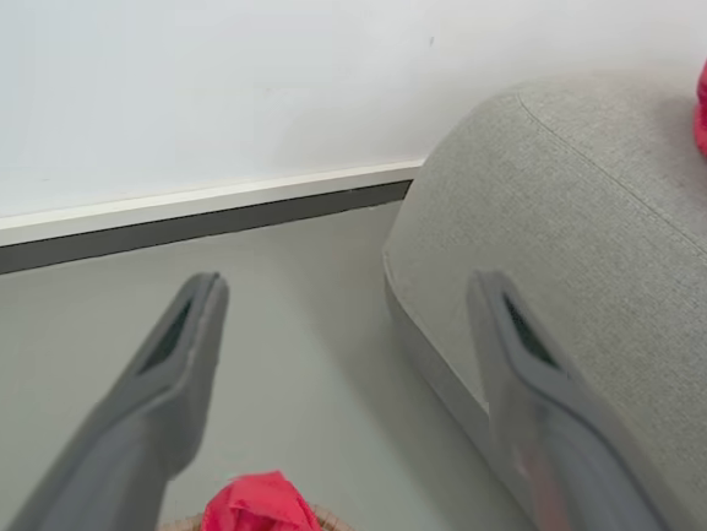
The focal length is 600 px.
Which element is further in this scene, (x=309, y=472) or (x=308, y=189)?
(x=308, y=189)

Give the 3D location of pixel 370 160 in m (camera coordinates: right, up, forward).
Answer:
(0.024, 0.145, 0.813)

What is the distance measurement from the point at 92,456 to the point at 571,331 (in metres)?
0.41

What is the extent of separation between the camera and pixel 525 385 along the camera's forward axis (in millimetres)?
85

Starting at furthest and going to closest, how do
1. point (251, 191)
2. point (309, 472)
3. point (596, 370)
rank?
point (251, 191), point (309, 472), point (596, 370)

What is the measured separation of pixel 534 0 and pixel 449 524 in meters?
0.63

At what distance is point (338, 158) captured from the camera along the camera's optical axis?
0.78m

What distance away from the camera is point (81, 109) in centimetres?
53.2

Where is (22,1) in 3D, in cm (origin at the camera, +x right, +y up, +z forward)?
(-25.6, 20.5, 44.0)

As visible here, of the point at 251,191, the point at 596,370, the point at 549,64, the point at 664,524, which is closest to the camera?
the point at 664,524

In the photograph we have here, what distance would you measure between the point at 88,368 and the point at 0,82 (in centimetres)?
27.0

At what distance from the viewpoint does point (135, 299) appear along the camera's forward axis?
0.64m

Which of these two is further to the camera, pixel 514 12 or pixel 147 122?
pixel 514 12

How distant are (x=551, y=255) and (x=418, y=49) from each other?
0.38m

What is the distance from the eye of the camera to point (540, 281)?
1.484 feet

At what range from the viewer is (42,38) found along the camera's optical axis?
0.47 m

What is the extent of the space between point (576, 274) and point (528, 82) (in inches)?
7.21

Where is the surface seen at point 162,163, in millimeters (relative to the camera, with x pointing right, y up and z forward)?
(-204, 109, 626)

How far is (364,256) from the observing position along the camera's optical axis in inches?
31.56

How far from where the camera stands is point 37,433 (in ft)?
1.66

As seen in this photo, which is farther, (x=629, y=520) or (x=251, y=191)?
(x=251, y=191)

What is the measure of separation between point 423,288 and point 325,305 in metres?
0.19

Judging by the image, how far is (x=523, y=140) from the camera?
46.9 centimetres
